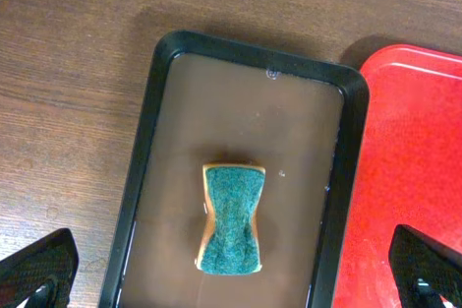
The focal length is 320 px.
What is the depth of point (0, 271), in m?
0.07
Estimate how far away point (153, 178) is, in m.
0.29
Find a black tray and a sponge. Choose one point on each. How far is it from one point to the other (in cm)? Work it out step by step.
Black tray: at (139, 151), depth: about 27.2 cm
Sponge: at (234, 218), depth: about 26.9 cm
Gap in the image plane: about 9.9 cm
Depth gap = 27.2 - 26.9 = 0.3 cm
Distance = sqrt(gap in the image plane^2 + depth gap^2) = sqrt(9.9^2 + 0.3^2) = 9.9 cm
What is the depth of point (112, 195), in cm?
29.4
